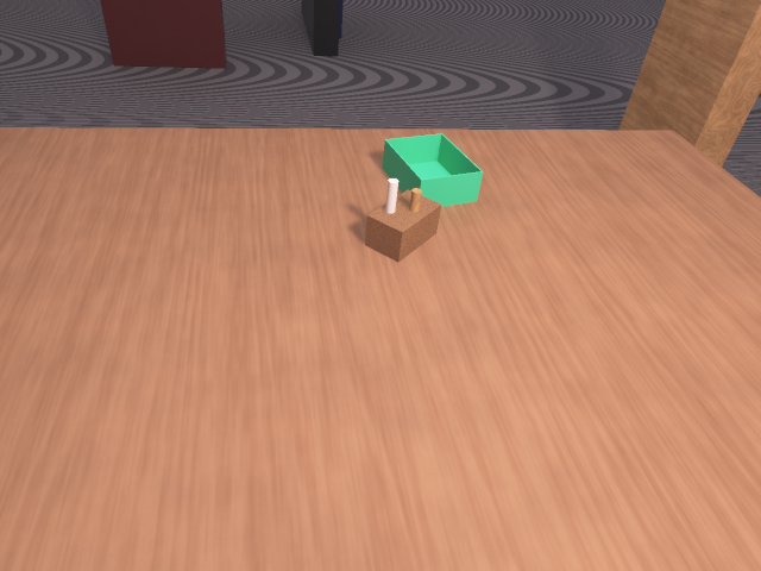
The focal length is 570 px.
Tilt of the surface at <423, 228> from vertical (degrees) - 0°
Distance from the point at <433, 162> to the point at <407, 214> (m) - 0.194 meters
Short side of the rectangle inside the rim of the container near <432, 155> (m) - 0.075 meters
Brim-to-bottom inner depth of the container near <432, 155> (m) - 0.037 meters
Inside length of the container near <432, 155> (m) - 0.098 meters
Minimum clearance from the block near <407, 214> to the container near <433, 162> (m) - 0.023 meters
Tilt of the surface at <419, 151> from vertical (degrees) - 0°
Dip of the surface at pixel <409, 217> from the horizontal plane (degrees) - 2°
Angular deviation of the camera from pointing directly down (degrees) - 51°
